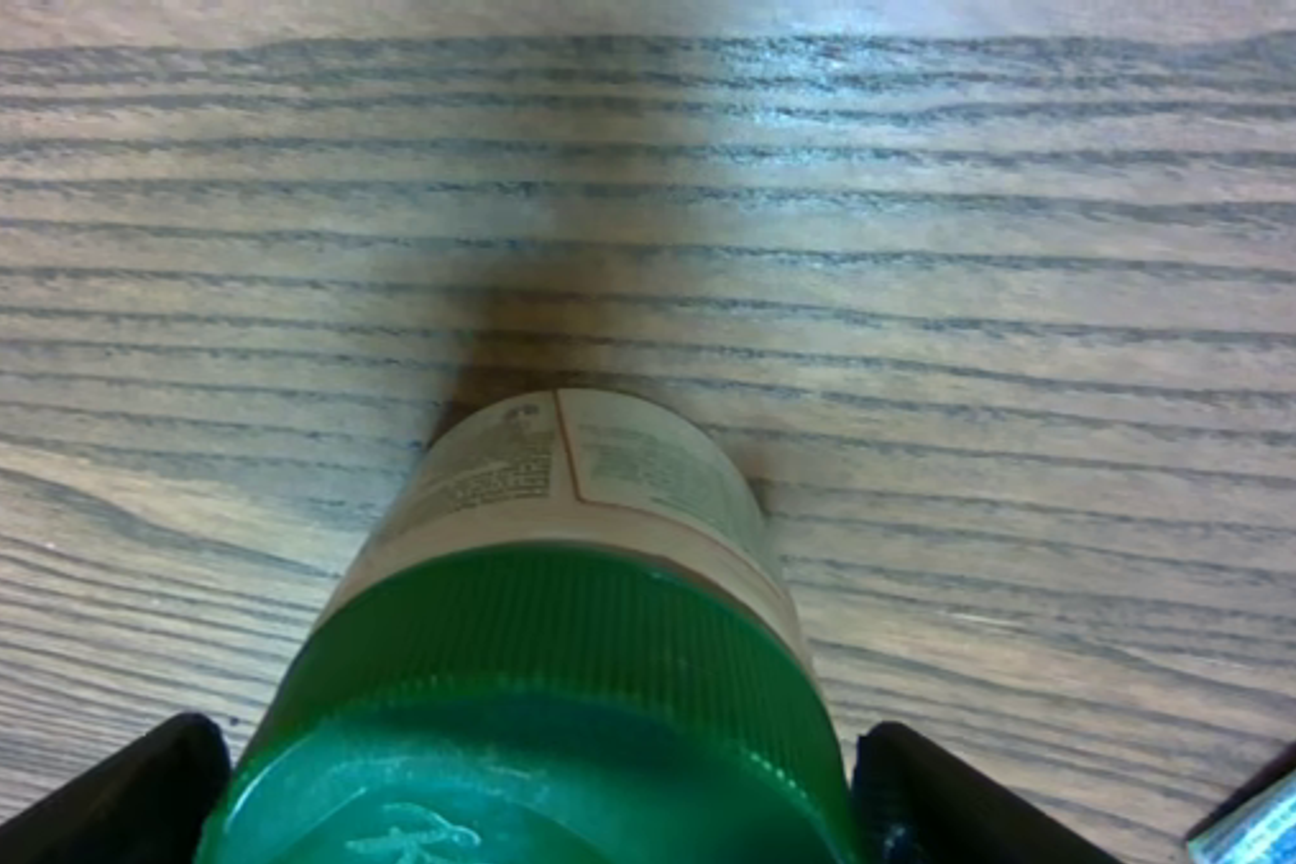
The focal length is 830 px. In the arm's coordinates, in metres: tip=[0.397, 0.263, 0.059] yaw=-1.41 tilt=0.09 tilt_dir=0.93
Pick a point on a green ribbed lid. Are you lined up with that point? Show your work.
Green ribbed lid: pixel (545, 768)
Spot straight below the gripper: (570, 524)
Offset right in the picture ≈ 0.002 m
Offset up in the picture ≈ 0.019 m (measured in the arm's xy plane; from this camera angle, the point appears below the landing spot)
Picture right, in the arm's axes = (cos(yaw), sin(yaw)) = (cos(-1.41), sin(-1.41)) = (0.160, -0.987)
Picture up, in the arm's axes = (-sin(yaw), cos(yaw)) = (0.987, 0.160)
Move = offset right × picture right + offset up × picture up = 0.002 × (0.160, -0.987) + 0.019 × (0.987, 0.160) = (0.019, 0.001) m
Goal = tip + move = (0.397, 0.263) + (0.019, 0.001) = (0.416, 0.264) m
Length of the move = √(0.019² + 0.001²) = 0.019 m
Lined up (within 0.02 m)? 0.019 < 0.02, so yes
